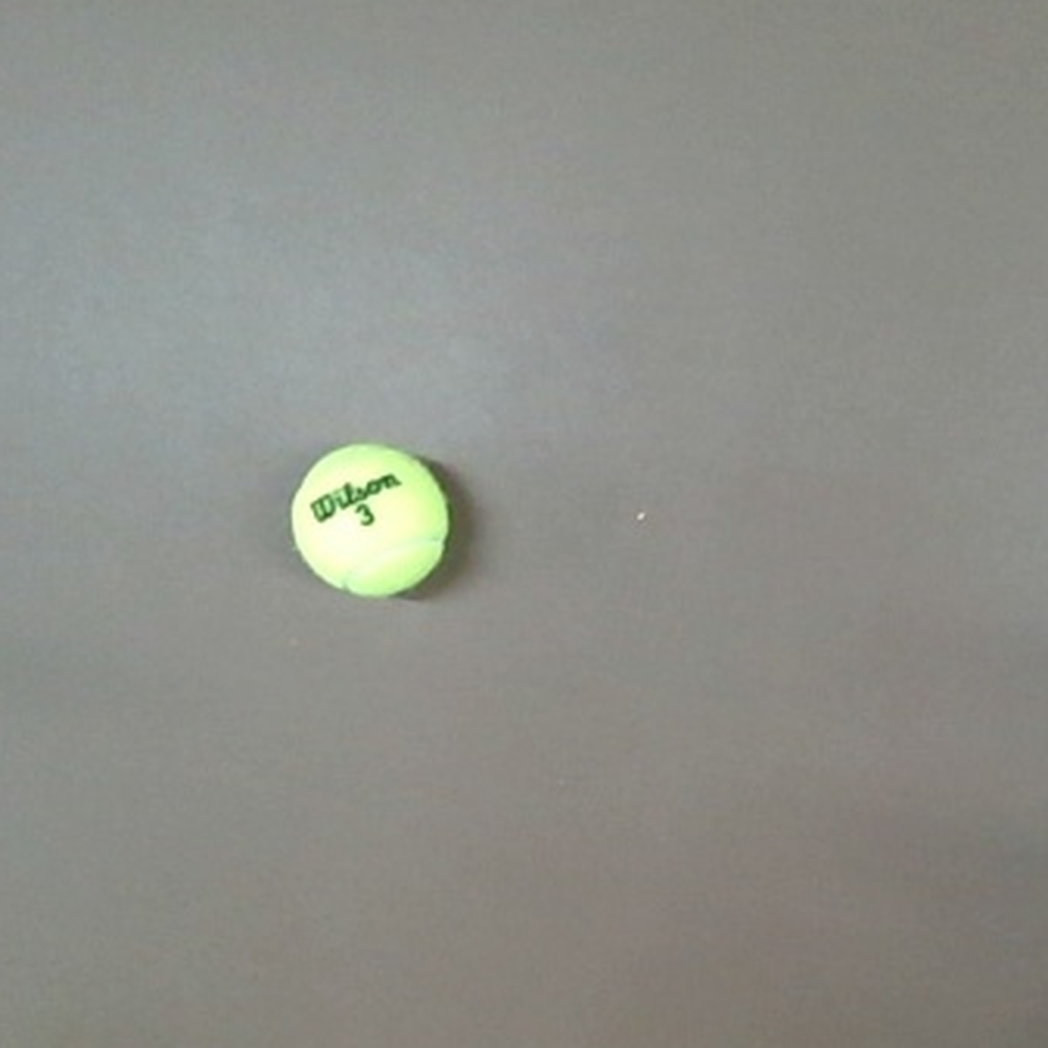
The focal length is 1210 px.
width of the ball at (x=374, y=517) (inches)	2.7
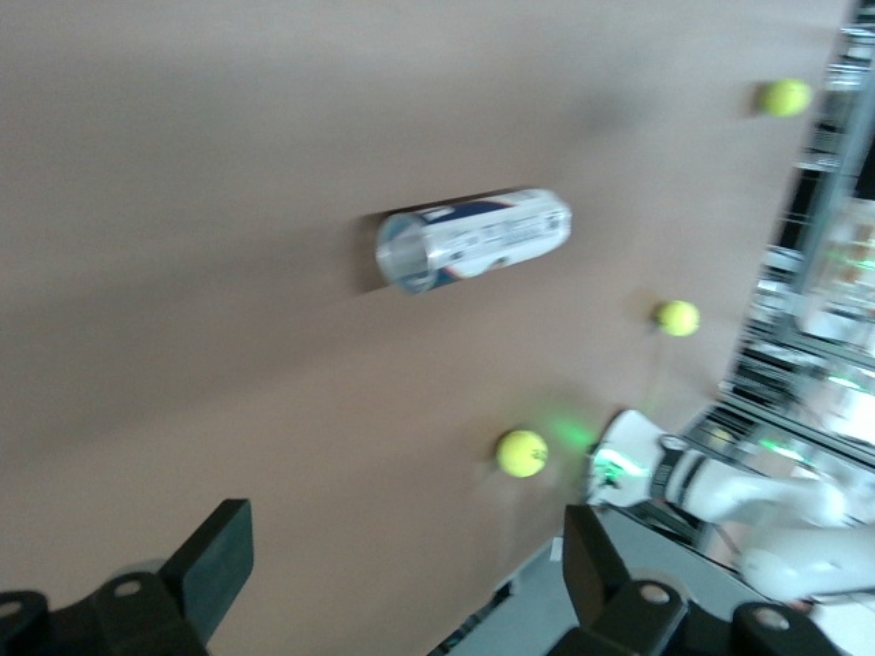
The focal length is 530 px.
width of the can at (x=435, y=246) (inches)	2.8
